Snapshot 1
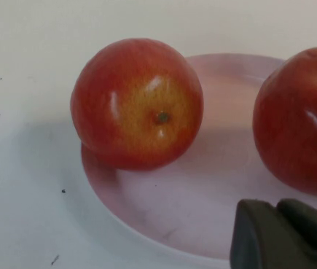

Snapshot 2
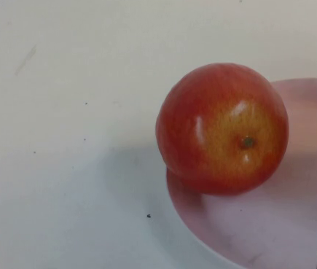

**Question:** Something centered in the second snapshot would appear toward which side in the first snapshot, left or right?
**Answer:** Left.

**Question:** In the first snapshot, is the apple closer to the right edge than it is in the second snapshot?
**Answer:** No.

